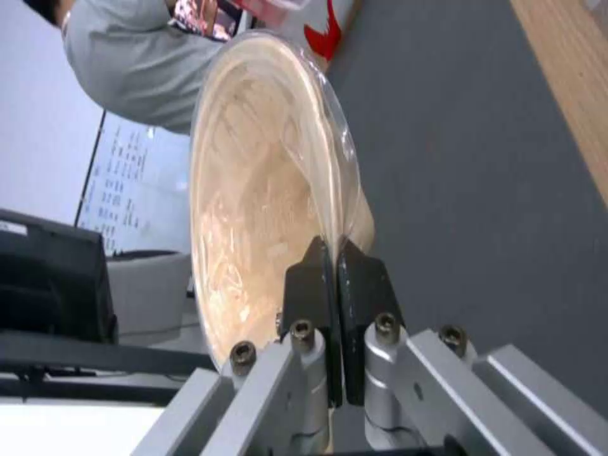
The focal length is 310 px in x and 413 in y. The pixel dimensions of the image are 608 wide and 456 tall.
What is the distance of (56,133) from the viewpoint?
2.49 m

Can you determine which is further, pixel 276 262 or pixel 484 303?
pixel 484 303

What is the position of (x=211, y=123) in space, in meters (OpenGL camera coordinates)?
(-0.057, 0.051, -0.190)

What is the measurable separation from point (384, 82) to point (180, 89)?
0.91 meters

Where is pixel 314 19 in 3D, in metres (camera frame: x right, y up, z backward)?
(0.023, 0.329, -0.628)

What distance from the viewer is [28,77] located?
252.2cm

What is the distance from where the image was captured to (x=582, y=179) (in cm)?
22.7

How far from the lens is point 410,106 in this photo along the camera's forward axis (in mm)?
420

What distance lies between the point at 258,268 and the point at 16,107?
3.27 metres

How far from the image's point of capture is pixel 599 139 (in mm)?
222

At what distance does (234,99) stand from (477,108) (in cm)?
26.8

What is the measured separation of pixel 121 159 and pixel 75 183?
368mm

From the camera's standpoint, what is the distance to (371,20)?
22.01 inches

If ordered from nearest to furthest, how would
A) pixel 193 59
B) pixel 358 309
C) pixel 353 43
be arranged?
pixel 358 309
pixel 353 43
pixel 193 59

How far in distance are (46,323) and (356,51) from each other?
0.81 metres

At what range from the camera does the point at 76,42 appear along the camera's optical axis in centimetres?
102.1

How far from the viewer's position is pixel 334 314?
4.18 inches

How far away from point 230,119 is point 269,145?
0.03 m

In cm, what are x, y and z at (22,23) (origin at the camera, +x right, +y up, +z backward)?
(-240.6, 133.9, -259.8)

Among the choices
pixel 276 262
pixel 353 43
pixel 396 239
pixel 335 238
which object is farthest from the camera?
pixel 353 43

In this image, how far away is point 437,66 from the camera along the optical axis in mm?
382

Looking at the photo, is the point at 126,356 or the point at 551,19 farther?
the point at 126,356

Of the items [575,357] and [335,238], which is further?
[575,357]
